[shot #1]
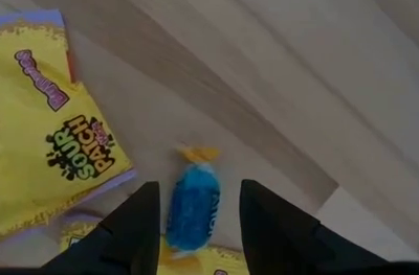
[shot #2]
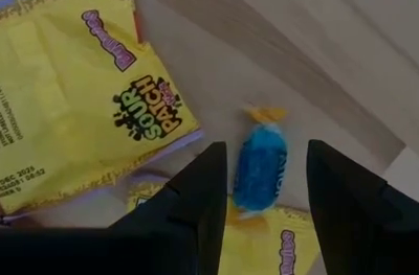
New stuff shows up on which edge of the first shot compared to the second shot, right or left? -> right
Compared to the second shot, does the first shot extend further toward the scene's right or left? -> right
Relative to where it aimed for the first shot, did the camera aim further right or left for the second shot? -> left
